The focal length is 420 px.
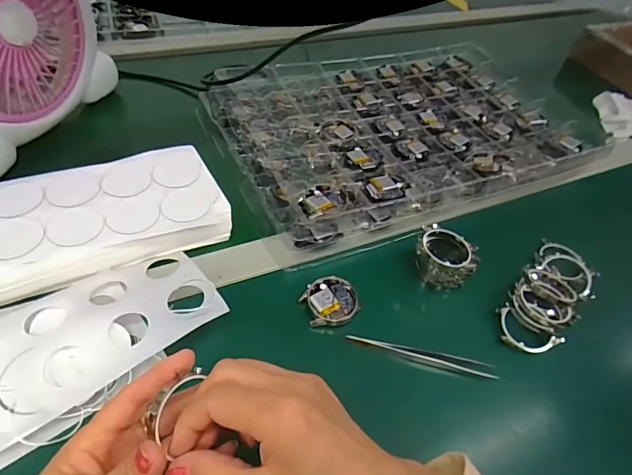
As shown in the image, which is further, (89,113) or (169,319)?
(89,113)

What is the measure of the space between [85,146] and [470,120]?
52.3 cm

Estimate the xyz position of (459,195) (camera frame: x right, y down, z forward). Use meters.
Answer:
(0.160, -0.046, 0.462)

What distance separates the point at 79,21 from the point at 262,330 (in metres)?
0.406

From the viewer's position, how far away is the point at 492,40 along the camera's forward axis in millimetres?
1165

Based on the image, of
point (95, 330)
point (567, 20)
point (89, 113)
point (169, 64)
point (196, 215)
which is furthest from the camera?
point (567, 20)

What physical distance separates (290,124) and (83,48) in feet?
0.837

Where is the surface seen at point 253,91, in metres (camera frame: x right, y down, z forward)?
(-0.083, -0.195, 0.556)

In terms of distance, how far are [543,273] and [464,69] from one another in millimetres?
380

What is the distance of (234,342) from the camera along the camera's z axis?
385 mm

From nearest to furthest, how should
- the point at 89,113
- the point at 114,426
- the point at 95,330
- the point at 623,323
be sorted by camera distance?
the point at 114,426 → the point at 95,330 → the point at 623,323 → the point at 89,113

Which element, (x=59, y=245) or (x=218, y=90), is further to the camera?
(x=218, y=90)

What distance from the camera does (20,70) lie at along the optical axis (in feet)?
1.372

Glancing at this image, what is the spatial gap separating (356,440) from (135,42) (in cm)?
66.5

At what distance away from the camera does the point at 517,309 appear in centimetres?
37.6

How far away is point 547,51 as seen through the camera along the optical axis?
3.366 ft

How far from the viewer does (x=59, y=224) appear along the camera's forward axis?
0.355 metres

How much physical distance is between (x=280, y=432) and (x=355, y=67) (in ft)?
1.791

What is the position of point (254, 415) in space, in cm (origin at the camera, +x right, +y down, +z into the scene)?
(-2.9, 8.4, 19.6)

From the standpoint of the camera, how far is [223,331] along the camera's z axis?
0.379 m

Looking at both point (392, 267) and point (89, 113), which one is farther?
point (89, 113)

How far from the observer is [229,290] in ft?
1.268

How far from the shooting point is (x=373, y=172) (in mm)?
472
